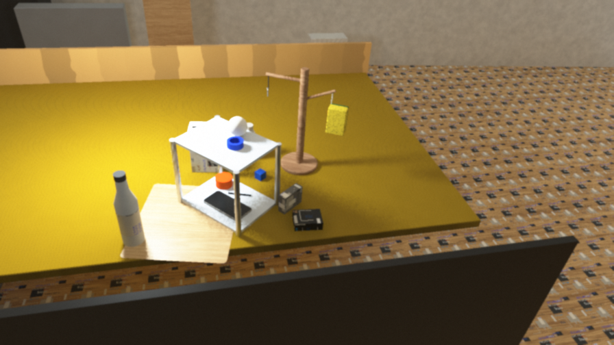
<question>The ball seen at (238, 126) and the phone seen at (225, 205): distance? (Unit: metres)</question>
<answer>Straight line: 0.3 m.</answer>
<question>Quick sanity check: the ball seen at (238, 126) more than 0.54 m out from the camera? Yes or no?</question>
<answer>yes</answer>
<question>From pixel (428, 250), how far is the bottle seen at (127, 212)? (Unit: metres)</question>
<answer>Roughly 1.8 m in a straight line.</answer>
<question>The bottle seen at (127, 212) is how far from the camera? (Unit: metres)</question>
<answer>1.2 m, roughly.</answer>
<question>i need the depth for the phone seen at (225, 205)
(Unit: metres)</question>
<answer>Maybe 1.4 m.</answer>
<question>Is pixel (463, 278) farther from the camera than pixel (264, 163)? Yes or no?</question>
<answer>no</answer>
